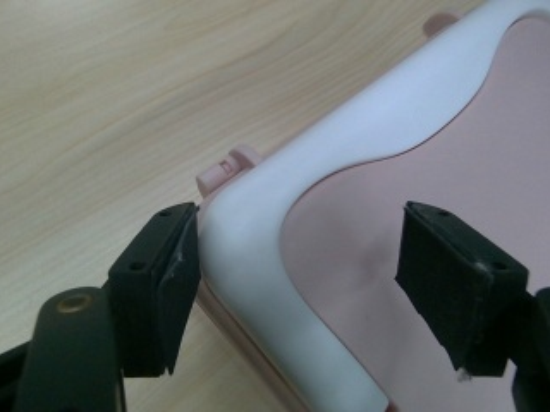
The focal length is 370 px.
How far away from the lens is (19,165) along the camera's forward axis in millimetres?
239

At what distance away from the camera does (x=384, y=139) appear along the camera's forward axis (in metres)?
0.125

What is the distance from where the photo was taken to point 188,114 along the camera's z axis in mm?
282

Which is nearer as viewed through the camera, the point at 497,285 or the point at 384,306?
the point at 497,285

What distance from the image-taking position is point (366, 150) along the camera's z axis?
0.123 meters

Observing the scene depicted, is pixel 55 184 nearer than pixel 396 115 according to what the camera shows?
No

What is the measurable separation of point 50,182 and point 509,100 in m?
0.263

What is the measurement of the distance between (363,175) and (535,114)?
100mm

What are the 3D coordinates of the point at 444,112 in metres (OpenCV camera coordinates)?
(0.063, -0.035, 0.141)

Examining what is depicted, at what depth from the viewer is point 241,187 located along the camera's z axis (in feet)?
0.349

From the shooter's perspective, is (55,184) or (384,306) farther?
(55,184)

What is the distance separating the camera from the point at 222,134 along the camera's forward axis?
285 millimetres

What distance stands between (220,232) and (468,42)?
0.441ft

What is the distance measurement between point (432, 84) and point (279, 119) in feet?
0.566

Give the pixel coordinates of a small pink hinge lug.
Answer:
(231, 165)

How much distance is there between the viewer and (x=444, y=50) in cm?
15.3

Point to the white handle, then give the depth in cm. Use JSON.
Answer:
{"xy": [256, 215], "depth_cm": 10.3}

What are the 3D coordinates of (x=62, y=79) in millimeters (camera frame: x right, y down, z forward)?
(-153, -91, 263)

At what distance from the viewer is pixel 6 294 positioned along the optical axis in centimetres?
21.8
